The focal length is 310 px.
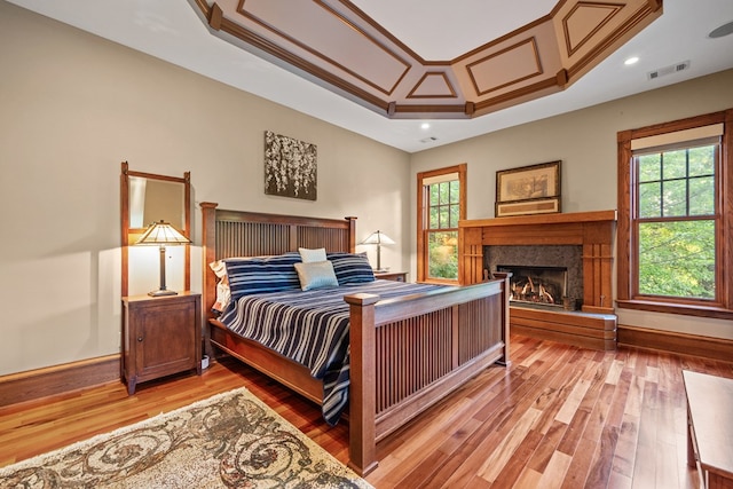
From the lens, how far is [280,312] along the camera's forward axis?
227 centimetres

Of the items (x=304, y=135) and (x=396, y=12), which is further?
(x=304, y=135)

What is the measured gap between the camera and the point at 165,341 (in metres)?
2.54

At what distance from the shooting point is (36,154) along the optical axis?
7.61ft

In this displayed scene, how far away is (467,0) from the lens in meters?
2.30

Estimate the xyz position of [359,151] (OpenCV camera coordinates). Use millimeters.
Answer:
(-113, -1408, 4742)

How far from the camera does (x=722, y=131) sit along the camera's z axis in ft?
10.1

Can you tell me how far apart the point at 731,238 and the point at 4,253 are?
617 centimetres

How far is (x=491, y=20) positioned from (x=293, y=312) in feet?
8.99

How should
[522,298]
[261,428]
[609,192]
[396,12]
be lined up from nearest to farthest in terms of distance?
[261,428]
[396,12]
[609,192]
[522,298]

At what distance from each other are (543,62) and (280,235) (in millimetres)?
3293

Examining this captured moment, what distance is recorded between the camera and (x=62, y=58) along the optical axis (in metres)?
2.42

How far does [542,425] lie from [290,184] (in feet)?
11.0

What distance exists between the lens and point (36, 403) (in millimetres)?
2246

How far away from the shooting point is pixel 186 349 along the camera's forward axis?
2639 millimetres

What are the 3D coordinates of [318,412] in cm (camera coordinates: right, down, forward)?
(-32, 115, 213)

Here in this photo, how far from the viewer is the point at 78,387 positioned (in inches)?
96.5

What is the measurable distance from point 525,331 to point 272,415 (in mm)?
3265

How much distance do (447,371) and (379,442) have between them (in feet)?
2.43

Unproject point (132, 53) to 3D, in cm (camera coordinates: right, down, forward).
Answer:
(-204, -166, 272)

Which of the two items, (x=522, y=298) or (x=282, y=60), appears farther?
(x=522, y=298)

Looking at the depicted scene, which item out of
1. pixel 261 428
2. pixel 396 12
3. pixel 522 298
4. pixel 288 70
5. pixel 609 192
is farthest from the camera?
pixel 522 298
